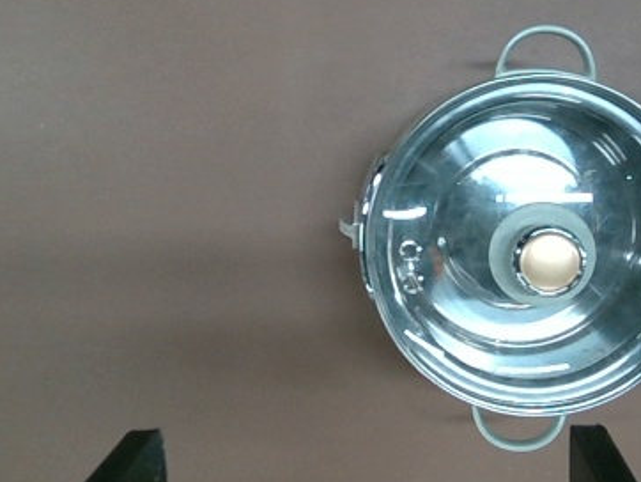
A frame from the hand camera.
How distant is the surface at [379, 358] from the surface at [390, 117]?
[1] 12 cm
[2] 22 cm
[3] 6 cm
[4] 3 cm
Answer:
2
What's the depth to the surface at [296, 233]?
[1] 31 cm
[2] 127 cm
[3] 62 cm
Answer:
3
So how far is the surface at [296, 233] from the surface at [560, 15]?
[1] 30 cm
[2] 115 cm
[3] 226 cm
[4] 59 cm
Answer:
1
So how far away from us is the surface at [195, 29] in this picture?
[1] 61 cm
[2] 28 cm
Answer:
1
